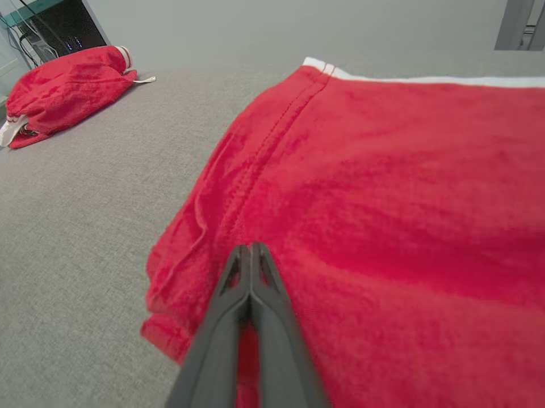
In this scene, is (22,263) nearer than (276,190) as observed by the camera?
No

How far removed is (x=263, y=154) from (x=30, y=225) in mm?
214

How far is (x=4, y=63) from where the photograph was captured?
6.012 ft

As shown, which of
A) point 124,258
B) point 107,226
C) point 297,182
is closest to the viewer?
point 297,182

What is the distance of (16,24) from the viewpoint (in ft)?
3.87

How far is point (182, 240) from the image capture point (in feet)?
0.36

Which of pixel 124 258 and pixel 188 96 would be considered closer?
pixel 124 258

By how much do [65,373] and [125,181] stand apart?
0.13 m

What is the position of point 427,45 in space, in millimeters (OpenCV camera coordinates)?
(264, -271, 519)

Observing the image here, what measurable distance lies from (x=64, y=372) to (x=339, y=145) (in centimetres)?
16.4

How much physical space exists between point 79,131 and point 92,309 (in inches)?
10.31

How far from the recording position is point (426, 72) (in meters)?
0.22

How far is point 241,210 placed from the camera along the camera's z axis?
0.11 metres

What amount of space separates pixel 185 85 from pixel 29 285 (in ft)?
0.86

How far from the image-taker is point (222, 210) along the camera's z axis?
0.372 feet

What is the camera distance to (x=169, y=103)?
0.30m

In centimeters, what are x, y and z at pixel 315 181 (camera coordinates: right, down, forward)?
(1.6, -0.8, 10.8)

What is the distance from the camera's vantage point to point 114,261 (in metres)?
0.15

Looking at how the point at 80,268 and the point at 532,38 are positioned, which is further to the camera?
the point at 532,38

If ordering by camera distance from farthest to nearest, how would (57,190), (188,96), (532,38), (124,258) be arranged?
1. (532,38)
2. (188,96)
3. (57,190)
4. (124,258)

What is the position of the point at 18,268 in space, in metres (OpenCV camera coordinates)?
(-0.179, 0.045, 0.175)

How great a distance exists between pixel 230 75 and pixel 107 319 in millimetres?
279

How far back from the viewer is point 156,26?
2.446 ft
